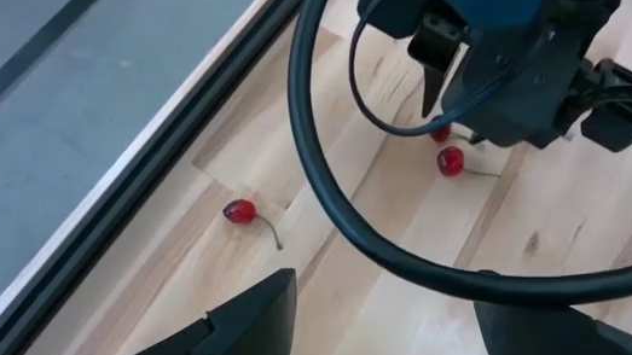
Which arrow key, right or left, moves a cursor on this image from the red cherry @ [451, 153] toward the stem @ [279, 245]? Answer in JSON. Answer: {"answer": "left"}
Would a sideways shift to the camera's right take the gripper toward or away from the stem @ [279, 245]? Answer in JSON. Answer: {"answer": "away from"}
